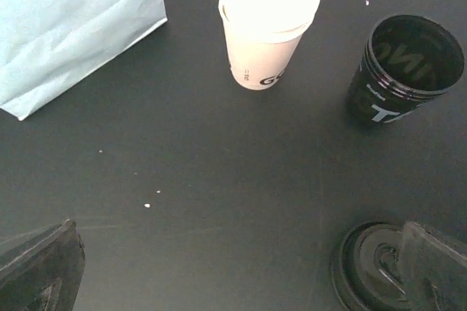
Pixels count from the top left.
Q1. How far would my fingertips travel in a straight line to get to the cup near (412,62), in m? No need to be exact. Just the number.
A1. 0.34

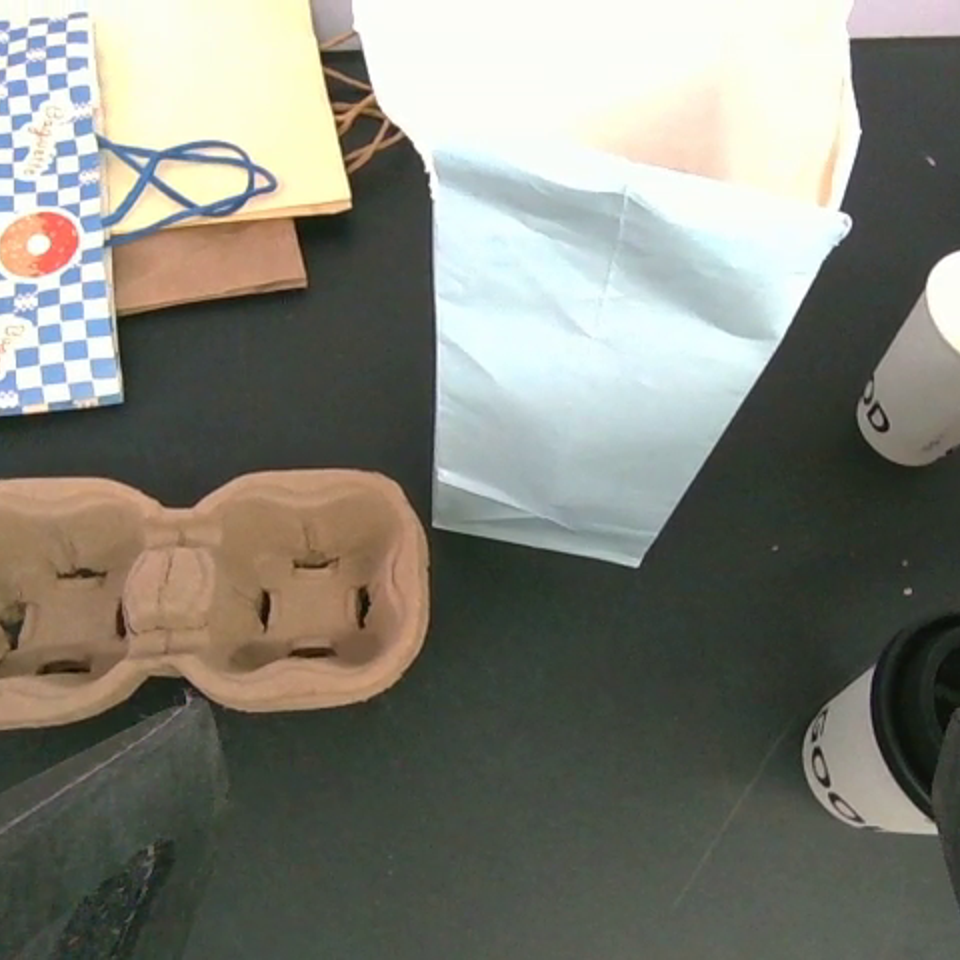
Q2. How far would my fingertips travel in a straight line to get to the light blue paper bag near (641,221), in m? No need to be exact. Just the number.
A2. 0.15

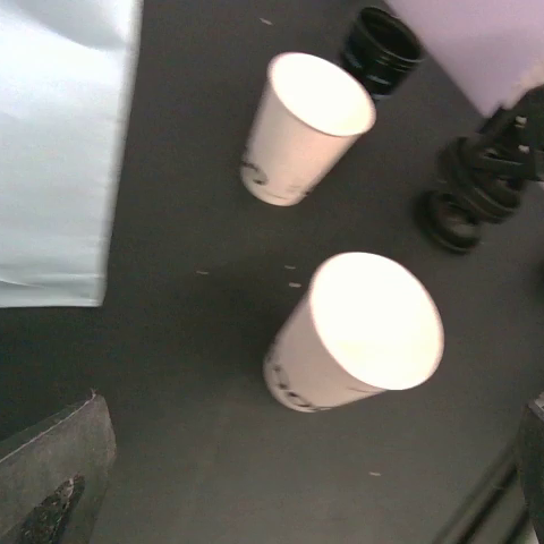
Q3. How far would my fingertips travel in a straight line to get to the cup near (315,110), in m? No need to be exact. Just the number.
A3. 0.34

